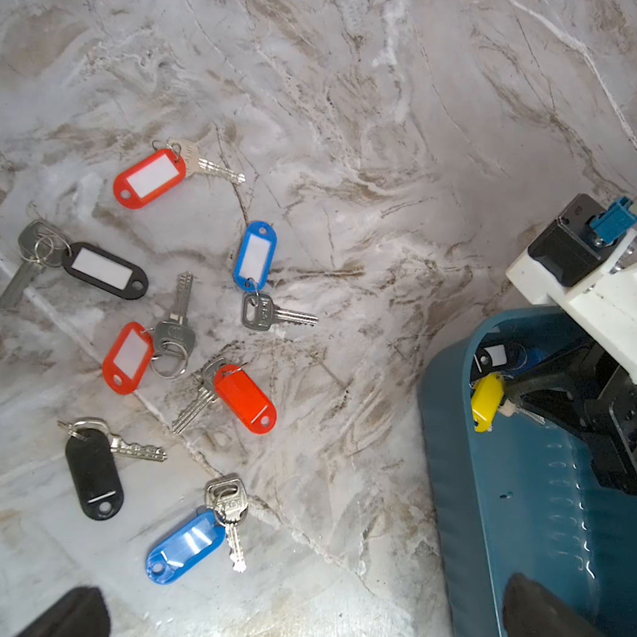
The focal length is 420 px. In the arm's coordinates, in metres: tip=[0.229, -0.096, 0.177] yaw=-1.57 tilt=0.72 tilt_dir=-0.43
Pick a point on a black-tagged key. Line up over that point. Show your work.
Black-tagged key: at (493, 355)
Where the gripper would land: (211, 508)
Error right in the picture ≈ 0.206 m
Error up in the picture ≈ 0.099 m
Picture right, in the arm's axes = (cos(yaw), sin(yaw)) = (cos(-1.57), sin(-1.57)) = (0.001, -1.000)
Picture up, in the arm's axes = (-sin(yaw), cos(yaw)) = (1.000, 0.001)
Move = error right · picture right + error up · picture up = 0.206 · (0.001, -1.000) + 0.099 · (1.000, 0.001) = (0.099, -0.206) m
Goal = tip + move = (0.229, -0.096) + (0.099, -0.206) = (0.328, -0.302) m
Distance to move = √(0.099² + (-0.206)²) = 0.229 m
Lined up before the move (within 0.02 m)? 0.229 ≥ 0.02, so no
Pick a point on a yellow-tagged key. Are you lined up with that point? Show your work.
Yellow-tagged key: at (485, 401)
Where the gripper would land: (211, 508)
Error right in the picture ≈ 0.192 m
Error up in the picture ≈ 0.065 m
Picture right, in the arm's axes = (cos(yaw), sin(yaw)) = (cos(-1.57), sin(-1.57)) = (0.001, -1.000)
Picture up, in the arm's axes = (-sin(yaw), cos(yaw)) = (1.000, 0.001)
Move = error right · picture right + error up · picture up = 0.192 · (0.001, -1.000) + 0.065 · (1.000, 0.001) = (0.065, -0.192) m
Goal = tip + move = (0.229, -0.096) + (0.065, -0.192) = (0.294, -0.288) m
Distance to move = √(0.065² + (-0.192)²) = 0.203 m
Lined up (within 0.02 m)? 0.203 ≥ 0.02, so no
